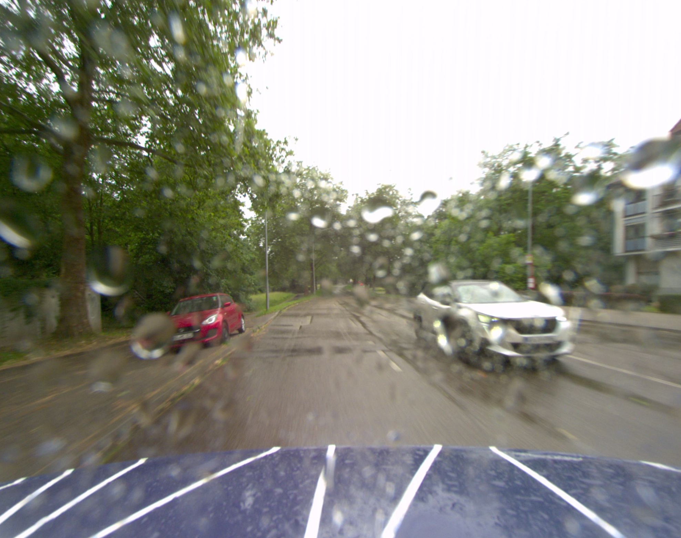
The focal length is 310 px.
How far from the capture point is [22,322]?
9.66 metres

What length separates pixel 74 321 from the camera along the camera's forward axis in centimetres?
995

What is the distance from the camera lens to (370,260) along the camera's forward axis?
230 feet

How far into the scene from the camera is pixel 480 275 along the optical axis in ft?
102

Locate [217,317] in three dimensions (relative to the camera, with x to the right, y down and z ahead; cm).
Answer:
(-324, 128, 815)

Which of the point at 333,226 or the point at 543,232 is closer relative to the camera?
the point at 543,232

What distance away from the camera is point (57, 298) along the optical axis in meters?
11.1

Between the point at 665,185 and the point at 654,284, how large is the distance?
22.4 ft

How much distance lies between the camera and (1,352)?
8807 millimetres

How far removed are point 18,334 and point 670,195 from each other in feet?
118

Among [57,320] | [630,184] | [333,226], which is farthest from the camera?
[333,226]

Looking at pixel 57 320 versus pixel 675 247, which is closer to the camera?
pixel 57 320

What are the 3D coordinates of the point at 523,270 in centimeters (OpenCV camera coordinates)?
(1406, 16, 2449)

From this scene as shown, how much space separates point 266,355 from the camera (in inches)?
303

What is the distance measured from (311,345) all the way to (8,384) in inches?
254

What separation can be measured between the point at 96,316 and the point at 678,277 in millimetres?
34490

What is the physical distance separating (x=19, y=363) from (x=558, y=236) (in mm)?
37772

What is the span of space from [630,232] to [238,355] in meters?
31.0

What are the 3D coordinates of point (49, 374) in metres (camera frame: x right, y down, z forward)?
(-6.66, 2.41, 6.87)

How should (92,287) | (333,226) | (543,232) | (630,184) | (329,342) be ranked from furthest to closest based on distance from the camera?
(333,226) → (543,232) → (630,184) → (92,287) → (329,342)

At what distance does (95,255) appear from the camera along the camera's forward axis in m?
15.7

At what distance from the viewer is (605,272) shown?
3138cm

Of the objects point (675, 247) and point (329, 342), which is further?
point (675, 247)
